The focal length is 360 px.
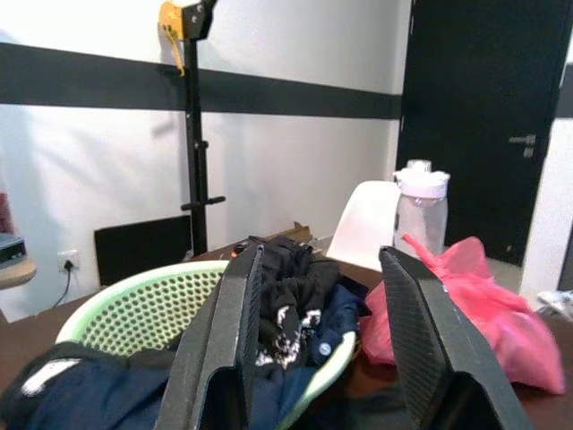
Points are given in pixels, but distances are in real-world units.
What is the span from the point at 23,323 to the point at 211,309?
0.59 m

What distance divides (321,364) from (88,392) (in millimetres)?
182

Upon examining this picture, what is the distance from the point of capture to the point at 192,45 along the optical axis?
5.229 feet

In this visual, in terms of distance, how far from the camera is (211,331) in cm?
7.4

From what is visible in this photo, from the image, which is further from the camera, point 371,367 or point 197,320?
point 371,367

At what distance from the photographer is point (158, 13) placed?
1649 mm

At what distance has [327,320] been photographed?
1.210 ft

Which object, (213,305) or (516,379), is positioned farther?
(516,379)

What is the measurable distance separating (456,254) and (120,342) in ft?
1.39

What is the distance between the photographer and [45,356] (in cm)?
28.9

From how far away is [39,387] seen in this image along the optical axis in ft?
0.85

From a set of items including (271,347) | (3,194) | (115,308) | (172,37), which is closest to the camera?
(271,347)

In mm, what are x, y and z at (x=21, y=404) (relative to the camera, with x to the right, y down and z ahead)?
(-185, 135, 253)

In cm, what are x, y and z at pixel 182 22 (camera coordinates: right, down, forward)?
(-46.0, -82.0, 158.4)

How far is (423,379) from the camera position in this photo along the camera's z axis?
0.08 meters

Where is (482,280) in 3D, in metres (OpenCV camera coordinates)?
(0.234, 0.085, 0.436)

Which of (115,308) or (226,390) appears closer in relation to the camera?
(226,390)

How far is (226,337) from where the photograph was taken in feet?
0.24

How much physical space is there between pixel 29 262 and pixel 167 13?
1.31m

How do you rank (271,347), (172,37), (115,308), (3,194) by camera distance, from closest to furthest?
(271,347)
(115,308)
(3,194)
(172,37)

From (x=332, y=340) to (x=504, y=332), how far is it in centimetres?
19.0

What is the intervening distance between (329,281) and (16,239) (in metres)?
0.66

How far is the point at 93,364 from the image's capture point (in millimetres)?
272
